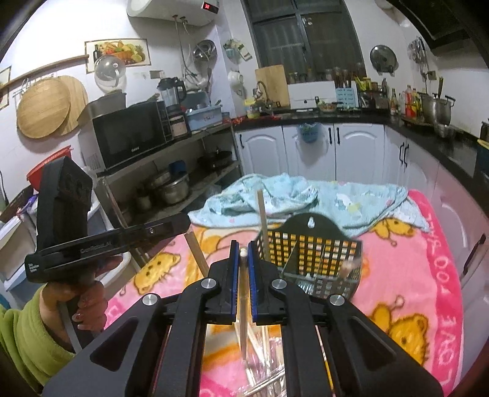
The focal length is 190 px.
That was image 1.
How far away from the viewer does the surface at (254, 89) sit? approximately 59.5 inches
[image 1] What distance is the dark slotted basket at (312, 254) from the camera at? approximately 11.9 inches
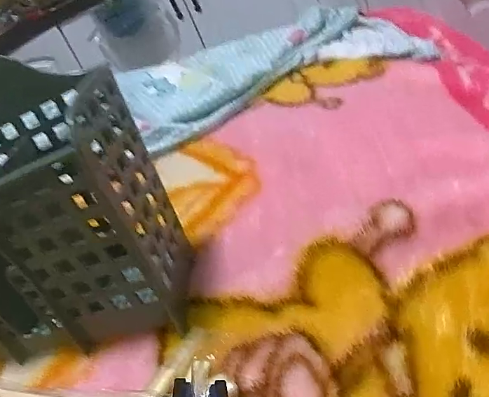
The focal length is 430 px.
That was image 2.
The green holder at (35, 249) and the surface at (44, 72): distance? approximately 3.7 inches
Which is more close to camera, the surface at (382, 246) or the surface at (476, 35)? the surface at (382, 246)
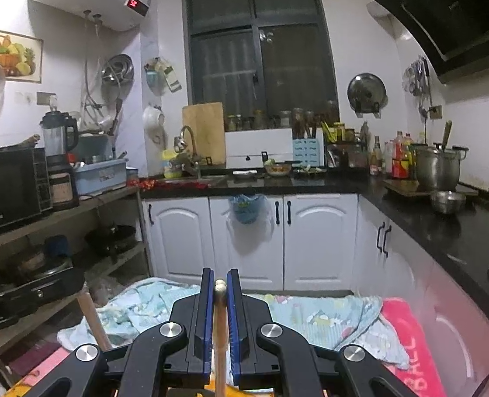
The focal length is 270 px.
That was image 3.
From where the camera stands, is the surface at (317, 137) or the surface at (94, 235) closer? the surface at (94, 235)
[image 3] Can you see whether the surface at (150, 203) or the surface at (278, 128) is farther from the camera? the surface at (278, 128)
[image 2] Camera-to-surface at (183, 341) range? approximately 7.8 inches
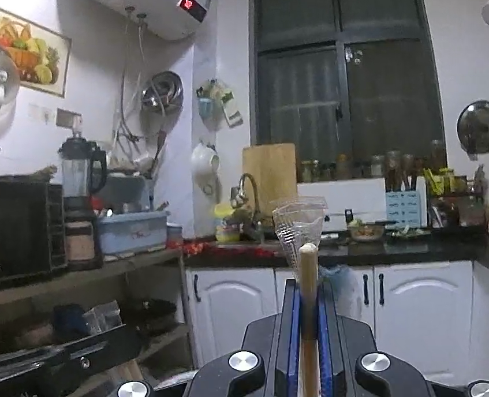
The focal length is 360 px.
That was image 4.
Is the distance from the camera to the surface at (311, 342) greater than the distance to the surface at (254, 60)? no
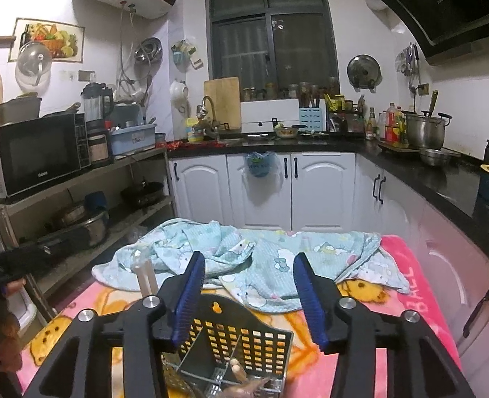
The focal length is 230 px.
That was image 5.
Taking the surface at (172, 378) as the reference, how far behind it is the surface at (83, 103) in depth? approximately 26.0 inches
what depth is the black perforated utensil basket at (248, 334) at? approximately 9.2 inches
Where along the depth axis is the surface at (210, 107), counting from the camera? approximately 67.2 inches
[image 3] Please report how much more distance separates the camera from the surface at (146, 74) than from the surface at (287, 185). approximately 12.4 inches
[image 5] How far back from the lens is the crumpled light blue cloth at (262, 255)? approximately 19.9 inches
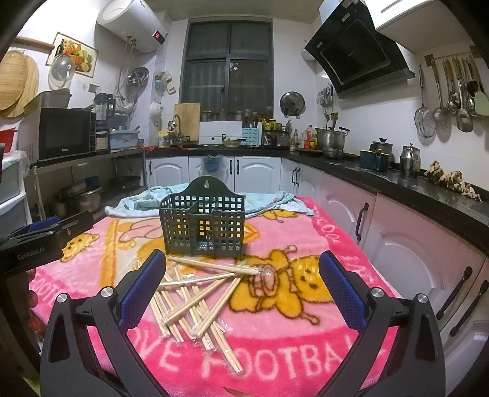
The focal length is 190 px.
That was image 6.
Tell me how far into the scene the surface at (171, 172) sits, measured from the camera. approximately 63.5 inches
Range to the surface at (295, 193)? approximately 49.2 inches
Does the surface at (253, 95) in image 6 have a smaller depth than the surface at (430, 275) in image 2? no
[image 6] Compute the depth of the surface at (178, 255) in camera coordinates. approximately 15.0 inches
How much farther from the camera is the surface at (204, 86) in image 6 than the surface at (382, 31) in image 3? 19.0 inches
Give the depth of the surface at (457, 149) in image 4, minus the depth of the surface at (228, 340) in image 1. 54.8 inches
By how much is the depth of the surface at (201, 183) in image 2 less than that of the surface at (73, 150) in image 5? 17.7 inches
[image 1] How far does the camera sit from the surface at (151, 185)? approximately 41.9 inches
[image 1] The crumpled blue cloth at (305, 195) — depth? approximately 20.9 inches
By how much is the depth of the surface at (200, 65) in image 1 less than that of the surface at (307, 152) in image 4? 23.7 inches
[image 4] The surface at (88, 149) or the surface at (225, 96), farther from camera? the surface at (225, 96)
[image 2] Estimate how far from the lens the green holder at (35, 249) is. approximately 6.8 inches
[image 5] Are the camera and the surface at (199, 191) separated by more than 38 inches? yes
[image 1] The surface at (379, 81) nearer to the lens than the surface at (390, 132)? no
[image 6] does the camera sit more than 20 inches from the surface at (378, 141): yes
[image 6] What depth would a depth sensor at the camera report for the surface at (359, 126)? approximately 47.3 inches
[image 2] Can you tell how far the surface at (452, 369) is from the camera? approximately 5.7 inches
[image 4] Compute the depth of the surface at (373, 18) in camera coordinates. approximately 76.9 inches
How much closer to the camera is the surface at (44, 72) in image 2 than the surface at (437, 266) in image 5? 8.1 inches
